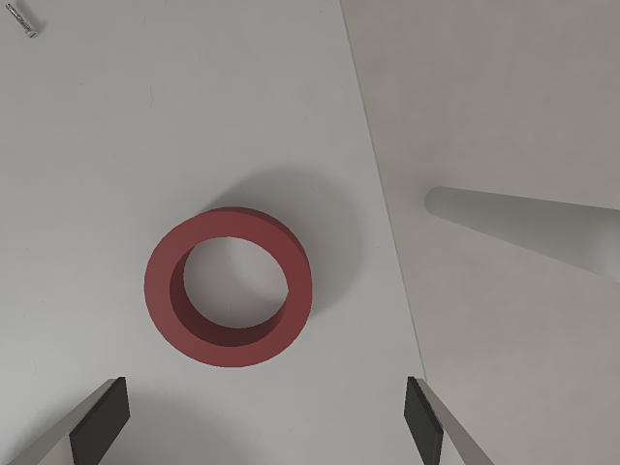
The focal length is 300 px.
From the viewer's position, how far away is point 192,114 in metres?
0.193

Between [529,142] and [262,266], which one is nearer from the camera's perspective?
[262,266]

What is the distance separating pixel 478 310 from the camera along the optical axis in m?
0.979

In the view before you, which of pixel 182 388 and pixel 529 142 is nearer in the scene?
pixel 182 388

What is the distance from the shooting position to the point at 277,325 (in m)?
0.200

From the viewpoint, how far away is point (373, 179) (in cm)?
20.6

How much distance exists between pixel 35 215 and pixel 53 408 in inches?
6.01

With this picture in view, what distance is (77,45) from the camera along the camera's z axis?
18.2cm

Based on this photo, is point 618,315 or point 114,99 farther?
point 618,315

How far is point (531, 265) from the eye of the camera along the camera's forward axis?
95.2cm

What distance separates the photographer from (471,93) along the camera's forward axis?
0.836 m

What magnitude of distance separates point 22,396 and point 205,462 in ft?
0.494

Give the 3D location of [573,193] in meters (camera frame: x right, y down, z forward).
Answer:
(0.796, -0.118, 0.907)

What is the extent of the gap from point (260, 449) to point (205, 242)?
0.180 m

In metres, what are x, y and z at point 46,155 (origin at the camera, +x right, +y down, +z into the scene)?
(-0.171, -0.050, 0.195)

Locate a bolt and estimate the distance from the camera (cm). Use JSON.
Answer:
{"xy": [28, 30], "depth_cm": 17.5}

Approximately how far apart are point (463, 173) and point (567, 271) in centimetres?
48.2

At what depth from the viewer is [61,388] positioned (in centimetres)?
23.1
